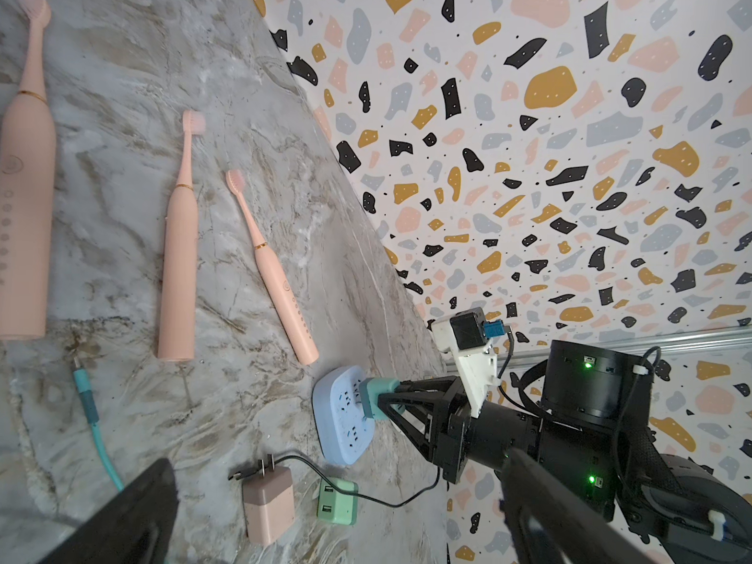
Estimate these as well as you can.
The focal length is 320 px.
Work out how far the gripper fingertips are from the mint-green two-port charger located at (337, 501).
About 30.5 centimeters.
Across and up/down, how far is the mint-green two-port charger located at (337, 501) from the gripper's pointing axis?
Right by 0.4 centimeters; down by 26.4 centimeters.
